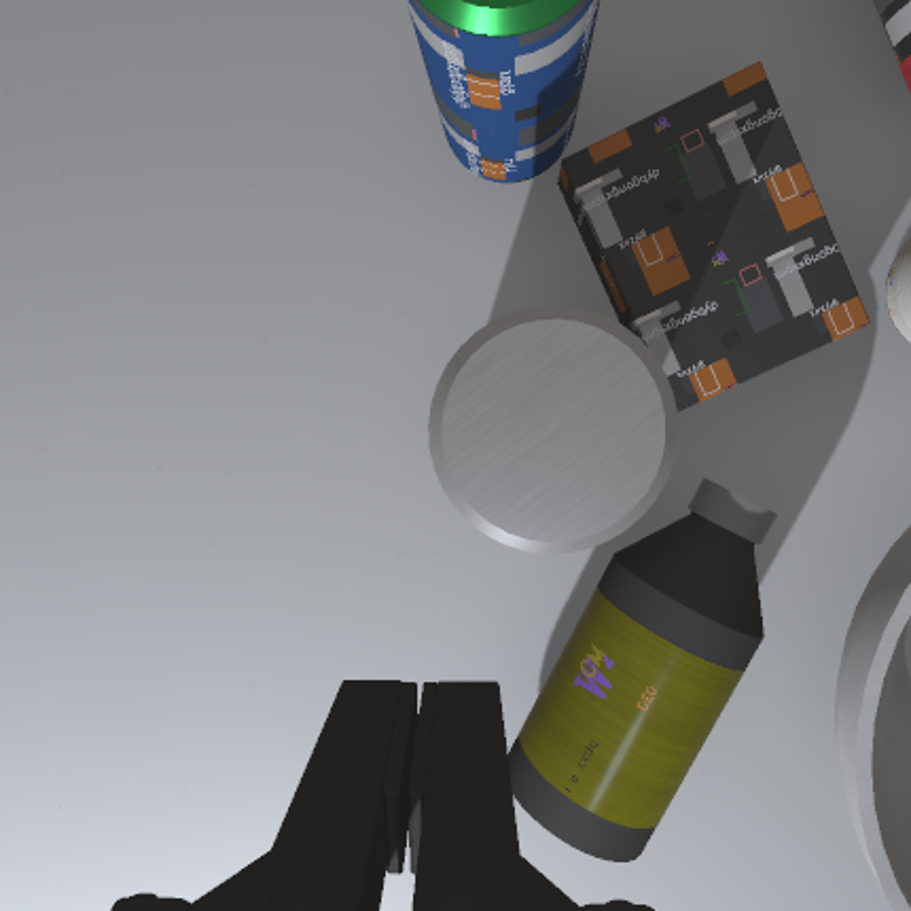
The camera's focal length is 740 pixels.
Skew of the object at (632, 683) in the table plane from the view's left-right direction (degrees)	64°
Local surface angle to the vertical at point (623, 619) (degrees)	44°
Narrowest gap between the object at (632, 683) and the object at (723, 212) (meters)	0.027 meters
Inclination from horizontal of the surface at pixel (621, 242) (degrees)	0°
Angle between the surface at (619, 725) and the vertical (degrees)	75°
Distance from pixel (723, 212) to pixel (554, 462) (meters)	0.137 meters
